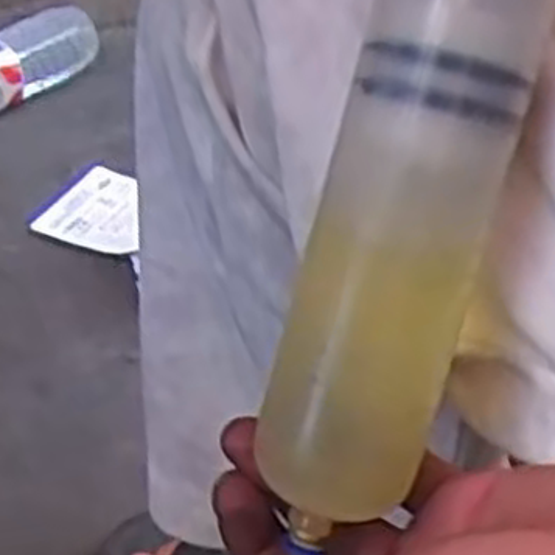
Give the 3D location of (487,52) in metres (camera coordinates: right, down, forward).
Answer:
(0.052, -0.055, 0.291)

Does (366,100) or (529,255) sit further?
(529,255)

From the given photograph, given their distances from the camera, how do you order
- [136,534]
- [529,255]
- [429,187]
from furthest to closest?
[136,534] → [529,255] → [429,187]

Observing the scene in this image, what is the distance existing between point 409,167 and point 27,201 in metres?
0.821

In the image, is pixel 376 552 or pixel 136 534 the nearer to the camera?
pixel 376 552

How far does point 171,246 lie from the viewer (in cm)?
49.0

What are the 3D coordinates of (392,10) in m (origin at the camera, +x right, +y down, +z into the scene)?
(0.029, -0.067, 0.297)

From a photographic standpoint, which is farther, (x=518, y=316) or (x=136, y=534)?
(x=136, y=534)

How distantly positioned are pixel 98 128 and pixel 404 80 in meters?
0.901

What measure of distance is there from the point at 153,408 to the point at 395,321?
0.852 feet

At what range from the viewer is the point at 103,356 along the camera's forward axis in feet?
2.959

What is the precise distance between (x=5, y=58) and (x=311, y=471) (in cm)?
92.5

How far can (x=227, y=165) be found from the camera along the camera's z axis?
1.291 ft

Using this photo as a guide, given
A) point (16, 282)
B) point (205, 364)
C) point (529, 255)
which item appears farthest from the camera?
point (16, 282)

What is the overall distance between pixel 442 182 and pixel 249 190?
0.380 ft

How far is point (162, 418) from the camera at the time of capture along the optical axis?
539 mm

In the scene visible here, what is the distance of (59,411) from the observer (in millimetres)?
847

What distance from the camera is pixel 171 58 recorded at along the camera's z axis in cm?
39.4

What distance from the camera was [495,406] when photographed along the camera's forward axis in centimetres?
35.4

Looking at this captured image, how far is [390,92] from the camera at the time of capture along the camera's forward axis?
29.3cm

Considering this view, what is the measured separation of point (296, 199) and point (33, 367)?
562 millimetres

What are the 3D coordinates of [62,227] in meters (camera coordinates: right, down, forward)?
(-0.189, -0.044, 1.015)

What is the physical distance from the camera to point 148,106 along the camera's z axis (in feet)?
1.532
